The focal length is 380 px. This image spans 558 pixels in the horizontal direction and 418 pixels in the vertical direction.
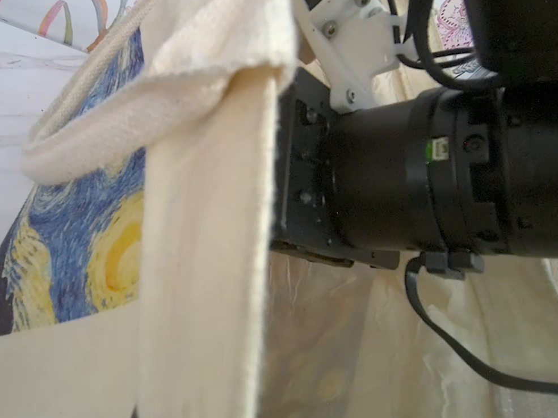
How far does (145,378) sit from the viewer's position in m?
0.06

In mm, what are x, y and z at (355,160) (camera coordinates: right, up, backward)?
(24, 16, -144)

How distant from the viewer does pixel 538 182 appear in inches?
4.52

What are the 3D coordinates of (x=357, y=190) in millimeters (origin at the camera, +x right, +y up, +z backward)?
(25, 6, -144)

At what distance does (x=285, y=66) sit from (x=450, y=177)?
0.08 m

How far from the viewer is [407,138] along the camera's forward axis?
0.14 metres

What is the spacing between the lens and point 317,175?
0.496ft

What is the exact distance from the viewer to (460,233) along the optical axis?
0.13 m

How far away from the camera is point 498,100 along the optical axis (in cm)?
12.3

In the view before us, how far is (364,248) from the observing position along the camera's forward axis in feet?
0.51

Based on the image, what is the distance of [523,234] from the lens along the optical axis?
0.12m

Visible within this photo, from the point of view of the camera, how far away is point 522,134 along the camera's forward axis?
117 mm

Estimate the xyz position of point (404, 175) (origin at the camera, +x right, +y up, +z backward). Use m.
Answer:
(0.037, 0.010, -0.134)
